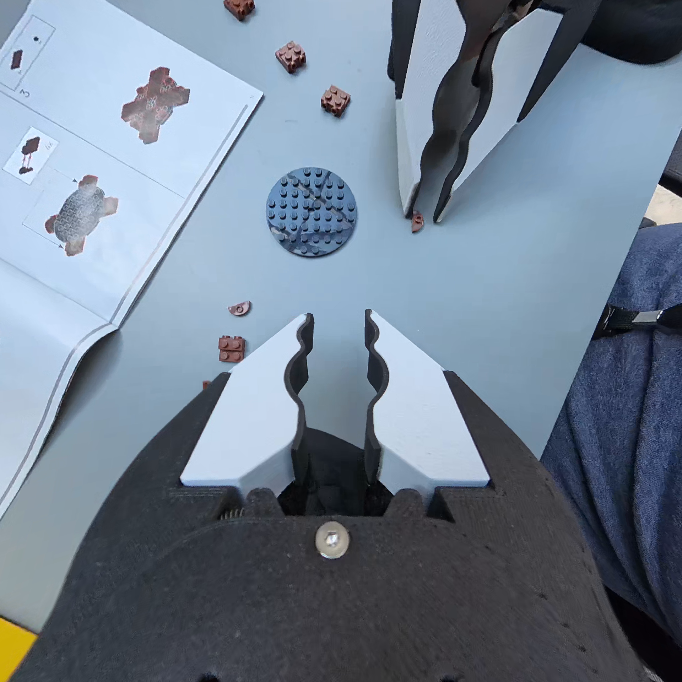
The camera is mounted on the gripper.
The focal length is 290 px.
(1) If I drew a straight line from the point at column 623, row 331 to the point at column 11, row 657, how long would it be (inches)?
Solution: around 17.2 inches
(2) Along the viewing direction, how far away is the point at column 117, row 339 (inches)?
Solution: around 7.8 inches
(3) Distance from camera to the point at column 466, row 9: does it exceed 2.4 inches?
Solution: yes
